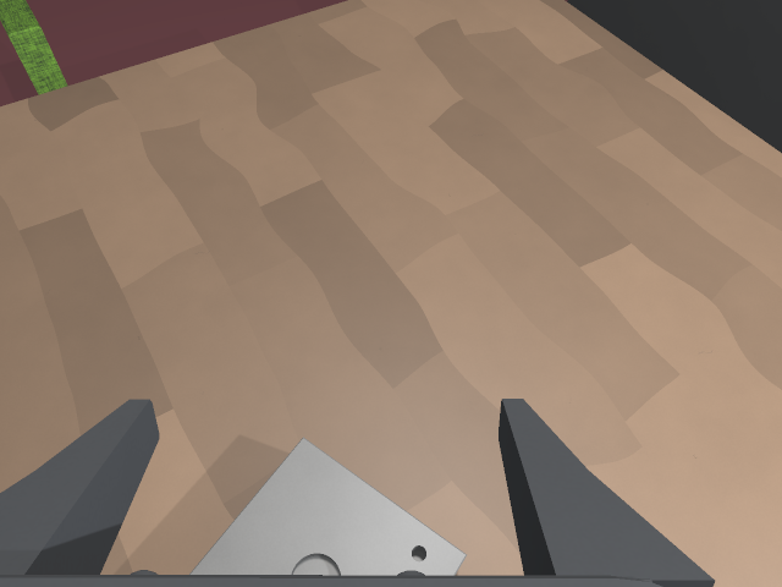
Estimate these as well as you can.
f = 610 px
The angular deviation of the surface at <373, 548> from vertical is 90 degrees.
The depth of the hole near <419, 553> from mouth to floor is 8 millimeters.
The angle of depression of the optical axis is 55 degrees.
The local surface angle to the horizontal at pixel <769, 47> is 90 degrees.
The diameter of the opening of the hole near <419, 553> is 6 millimeters.
